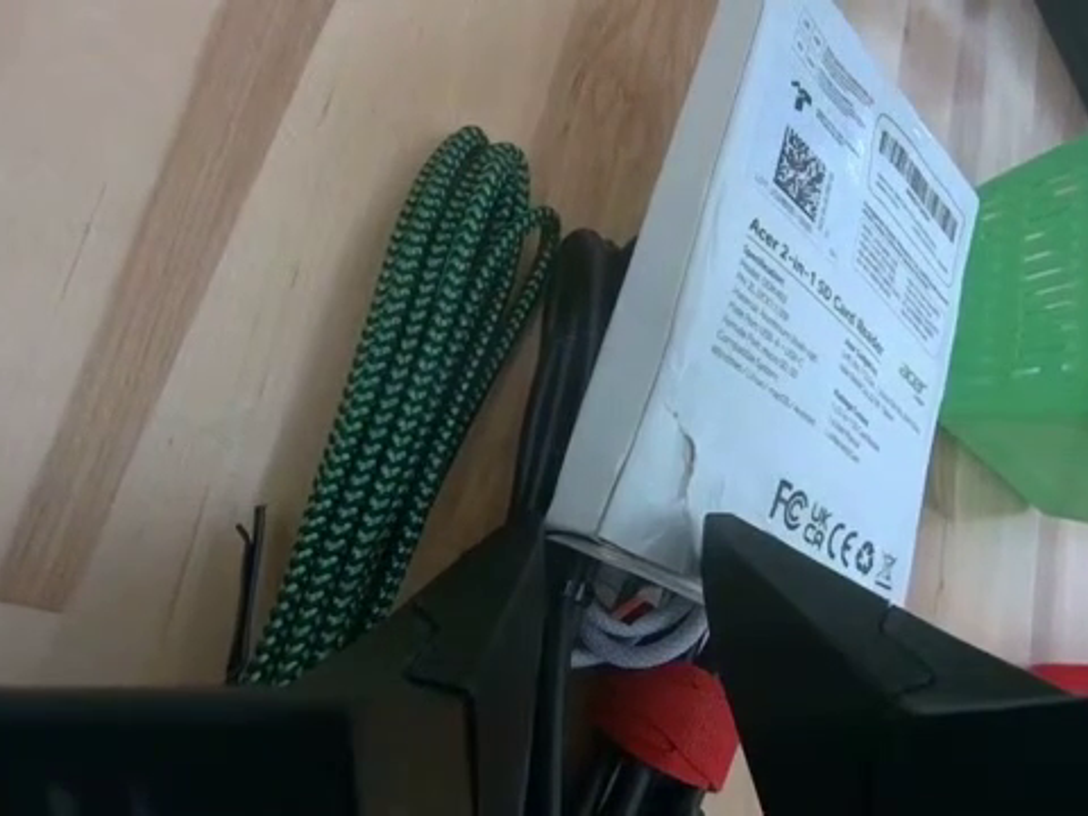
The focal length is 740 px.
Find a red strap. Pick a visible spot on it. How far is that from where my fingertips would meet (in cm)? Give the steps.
Where the fingertips would meet: at (630, 537), depth ≈ 10.9 cm
Red strap: at (660, 706), depth ≈ 13.3 cm
Forward = object depth − fingertip depth = 13.3 − 10.9 = 2.4 cm
Right of the fingertips ≈ 0.8 cm
Down from the fingertips ≈ 3.4 cm
Distance = √(forward² + right² + down²) = √(2.4² + 0.8² + 3.4²) = 4.2 cm
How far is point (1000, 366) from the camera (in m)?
0.24
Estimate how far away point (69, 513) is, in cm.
9.2
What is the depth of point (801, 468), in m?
0.12
